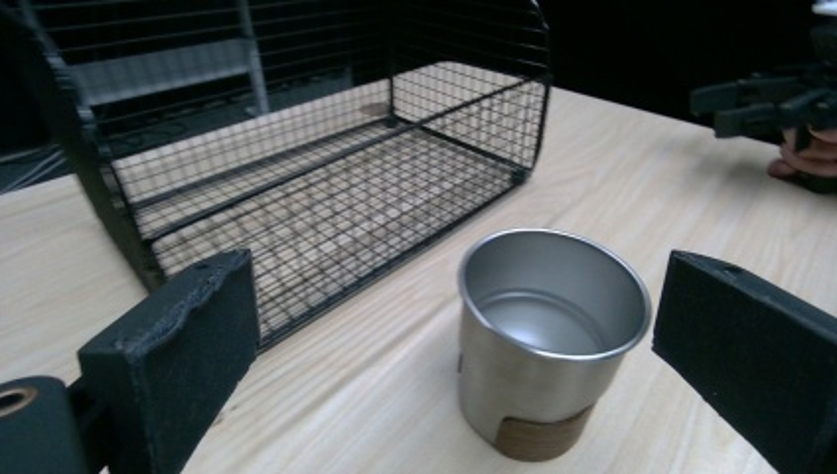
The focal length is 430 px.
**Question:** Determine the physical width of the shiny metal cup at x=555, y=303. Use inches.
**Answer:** 2.6 in

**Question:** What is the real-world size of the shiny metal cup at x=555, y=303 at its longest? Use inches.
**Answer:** 4.1 in

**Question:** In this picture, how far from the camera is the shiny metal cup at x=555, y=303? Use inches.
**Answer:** 9.0 in

